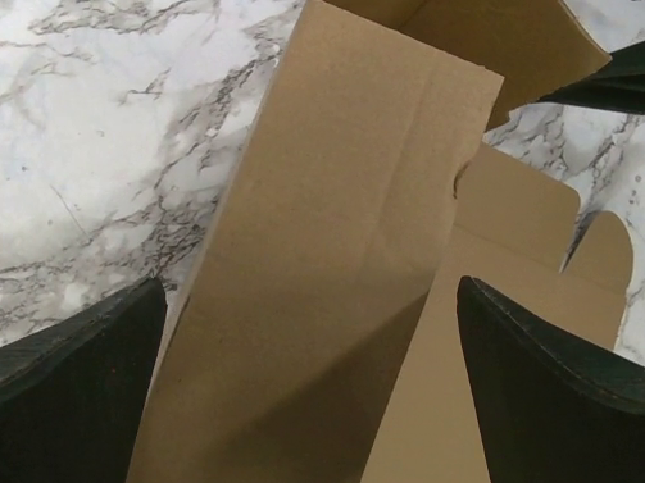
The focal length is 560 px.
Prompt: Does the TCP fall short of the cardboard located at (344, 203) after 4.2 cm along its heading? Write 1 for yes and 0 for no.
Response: 0

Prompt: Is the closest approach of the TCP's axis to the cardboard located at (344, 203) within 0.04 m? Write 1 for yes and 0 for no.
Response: 1

